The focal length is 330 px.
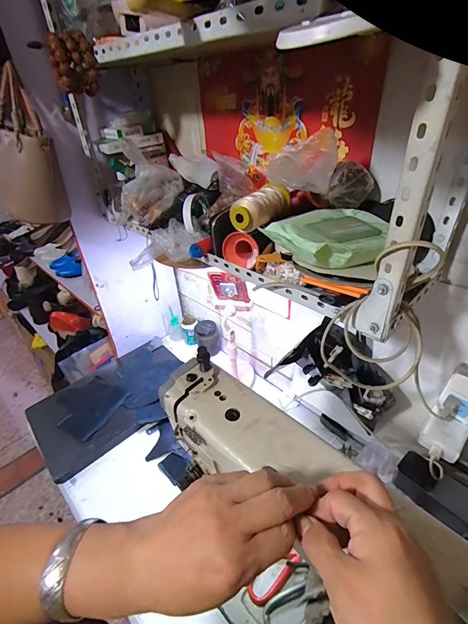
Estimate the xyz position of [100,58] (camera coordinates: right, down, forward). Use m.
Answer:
(-0.207, -0.395, 0.512)

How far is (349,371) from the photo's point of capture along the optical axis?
648 millimetres

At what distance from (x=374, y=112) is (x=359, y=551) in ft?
1.640

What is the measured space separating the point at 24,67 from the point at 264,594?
0.988m

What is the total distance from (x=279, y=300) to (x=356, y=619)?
610mm

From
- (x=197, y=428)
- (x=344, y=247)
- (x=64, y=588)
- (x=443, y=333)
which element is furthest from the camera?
(x=443, y=333)

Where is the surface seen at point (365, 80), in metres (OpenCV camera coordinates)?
(0.177, -0.311, 0.443)

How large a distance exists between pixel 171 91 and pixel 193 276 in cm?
47.1

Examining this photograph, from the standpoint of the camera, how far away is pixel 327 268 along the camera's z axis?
394 millimetres

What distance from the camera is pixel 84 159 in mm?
739

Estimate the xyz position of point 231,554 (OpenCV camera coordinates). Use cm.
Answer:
(-0.1, 13.8, 18.8)

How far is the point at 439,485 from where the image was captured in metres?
0.531

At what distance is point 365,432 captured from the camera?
70.6cm

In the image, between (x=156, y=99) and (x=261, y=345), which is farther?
(x=261, y=345)

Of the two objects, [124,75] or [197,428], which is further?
[124,75]

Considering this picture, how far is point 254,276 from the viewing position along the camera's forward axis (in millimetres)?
496

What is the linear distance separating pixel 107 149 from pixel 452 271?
684mm

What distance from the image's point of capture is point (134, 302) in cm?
98.9

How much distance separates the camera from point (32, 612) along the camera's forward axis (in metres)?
0.223

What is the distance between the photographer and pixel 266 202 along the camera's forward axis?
1.610ft

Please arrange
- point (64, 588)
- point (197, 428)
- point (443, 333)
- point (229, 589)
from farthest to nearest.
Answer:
point (443, 333)
point (197, 428)
point (64, 588)
point (229, 589)

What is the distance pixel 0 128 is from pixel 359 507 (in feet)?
2.708

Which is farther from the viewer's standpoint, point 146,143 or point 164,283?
point 164,283
